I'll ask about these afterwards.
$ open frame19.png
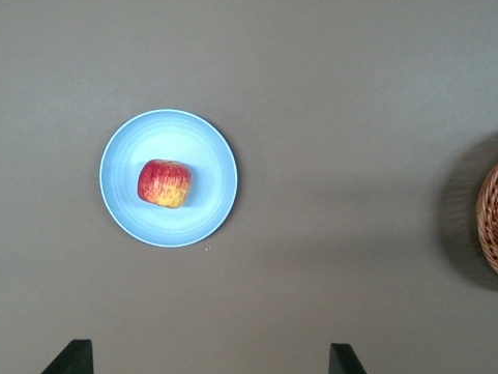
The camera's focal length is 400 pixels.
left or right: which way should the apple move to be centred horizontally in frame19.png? right
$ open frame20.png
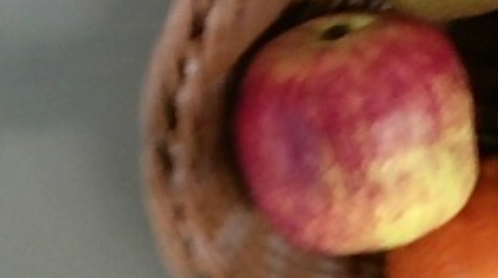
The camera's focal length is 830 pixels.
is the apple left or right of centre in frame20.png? right
